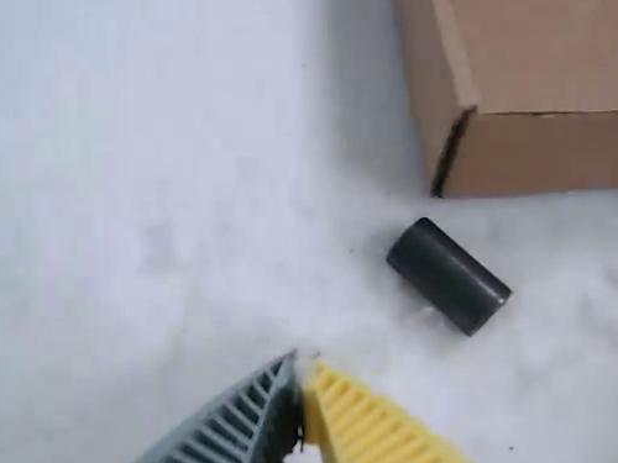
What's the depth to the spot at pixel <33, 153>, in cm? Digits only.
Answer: 21
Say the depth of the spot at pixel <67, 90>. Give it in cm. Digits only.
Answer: 22
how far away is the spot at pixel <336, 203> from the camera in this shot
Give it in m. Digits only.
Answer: 0.19
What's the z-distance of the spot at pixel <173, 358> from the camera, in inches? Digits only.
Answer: 7
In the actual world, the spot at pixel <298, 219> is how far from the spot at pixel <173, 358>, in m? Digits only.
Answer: 0.06
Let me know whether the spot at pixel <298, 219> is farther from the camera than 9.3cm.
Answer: Yes.
